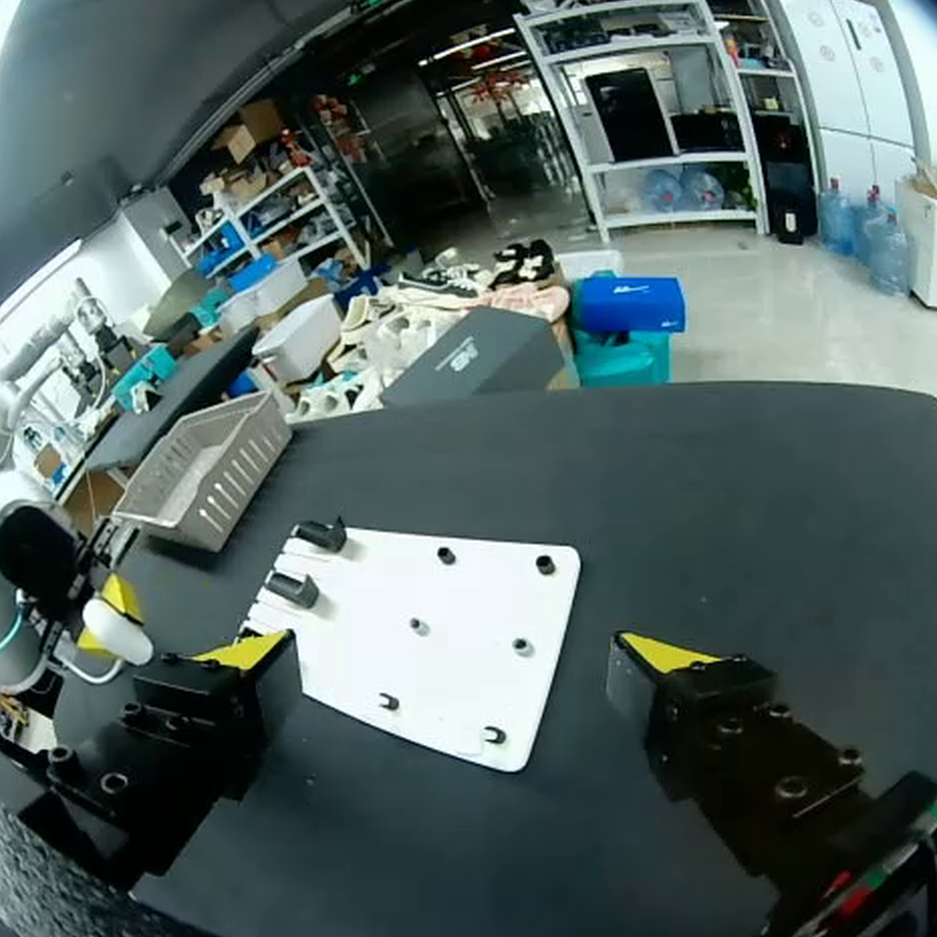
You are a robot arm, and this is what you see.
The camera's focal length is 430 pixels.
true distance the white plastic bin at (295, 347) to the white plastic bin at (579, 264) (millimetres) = 1207
